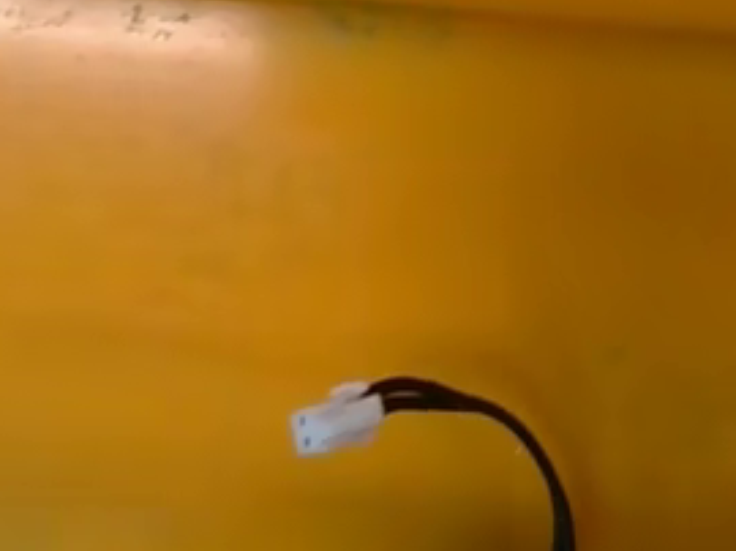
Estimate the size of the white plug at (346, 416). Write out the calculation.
Real span ≈ 1.3 cm
Opposite edges: (293, 430), (383, 407)
Span in pixels = √((383 - 293)² + (430 - 407)²) = 93 px
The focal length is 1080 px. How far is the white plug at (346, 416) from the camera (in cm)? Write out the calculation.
Distance from the camera = focal length · real span / span in pixels = 1080 · 1.3 / 93 = 15.1 cm
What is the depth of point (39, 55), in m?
0.142
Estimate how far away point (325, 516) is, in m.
0.148
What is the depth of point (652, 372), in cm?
15.0
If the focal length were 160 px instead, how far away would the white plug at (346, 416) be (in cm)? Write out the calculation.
Distance from the camera = focal length · real span / span in pixels = 160 · 1.3 / 93 = 2.2 cm
